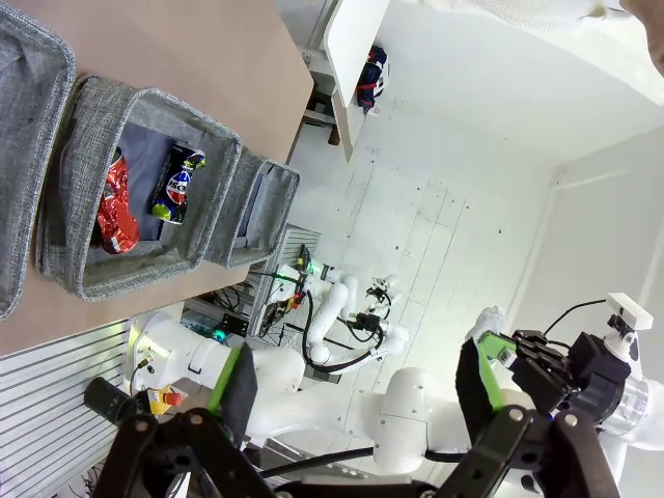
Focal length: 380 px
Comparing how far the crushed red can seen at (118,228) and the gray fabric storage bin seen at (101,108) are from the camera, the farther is the crushed red can.
